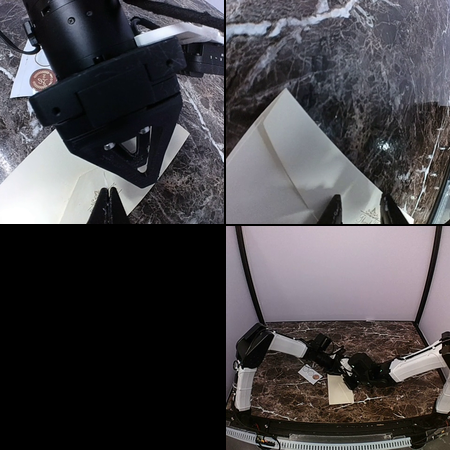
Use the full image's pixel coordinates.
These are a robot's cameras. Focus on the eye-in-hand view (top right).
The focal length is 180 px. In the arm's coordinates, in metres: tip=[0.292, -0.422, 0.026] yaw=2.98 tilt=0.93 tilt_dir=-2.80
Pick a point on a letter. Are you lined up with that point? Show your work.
Letter: at (370, 223)
Going straight down, the gripper lands at: (347, 195)
Offset right in the image ≈ 0.021 m
Offset up in the image ≈ -0.034 m
Image right, in the arm's axes = (cos(yaw), sin(yaw)) = (cos(2.98), sin(2.98)) = (-0.987, 0.161)
Image up, in the arm's axes = (-sin(yaw), cos(yaw)) = (-0.161, -0.987)
Move = offset right × image right + offset up × image up = 0.021 × (-0.987, 0.161) + (-0.034) × (-0.161, -0.987) = (-0.015, 0.037) m
New position = tip + move = (0.292, -0.422) + (-0.015, 0.037) = (0.277, -0.385) m
Length of the move = √((-0.015)² + 0.037²) = 0.040 m
Lined up (within 0.02 m)? 0.040 ≥ 0.02, so no
